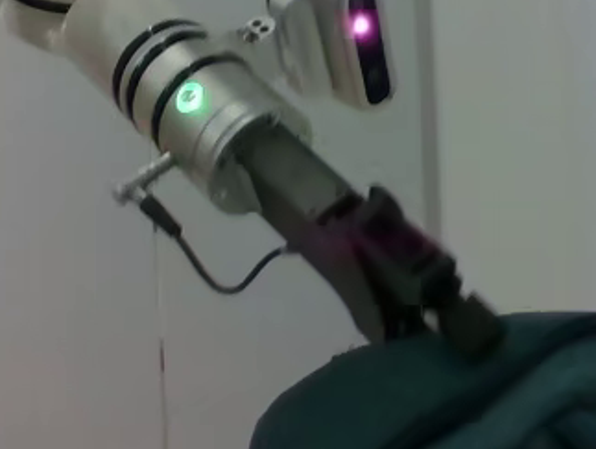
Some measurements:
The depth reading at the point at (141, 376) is 1.34 metres.
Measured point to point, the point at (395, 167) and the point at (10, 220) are 0.45 metres apart.
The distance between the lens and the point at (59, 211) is 1.31 metres.
